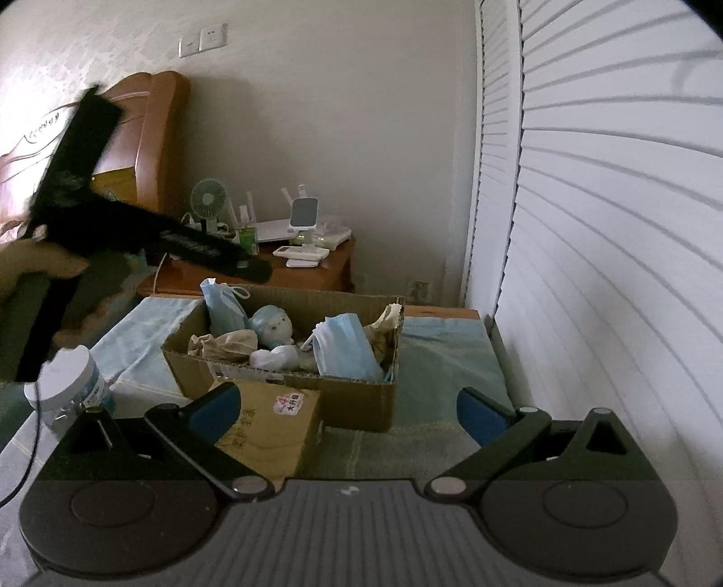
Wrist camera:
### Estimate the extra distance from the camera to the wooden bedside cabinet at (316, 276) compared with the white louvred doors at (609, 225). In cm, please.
54.6cm behind.

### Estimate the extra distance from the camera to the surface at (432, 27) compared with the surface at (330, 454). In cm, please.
37.0cm behind.

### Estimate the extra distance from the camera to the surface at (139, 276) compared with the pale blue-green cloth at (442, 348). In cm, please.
41.2cm behind.

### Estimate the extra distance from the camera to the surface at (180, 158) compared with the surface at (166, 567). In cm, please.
82.5cm behind.

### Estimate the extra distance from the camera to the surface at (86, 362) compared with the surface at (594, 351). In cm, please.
7.7cm behind.

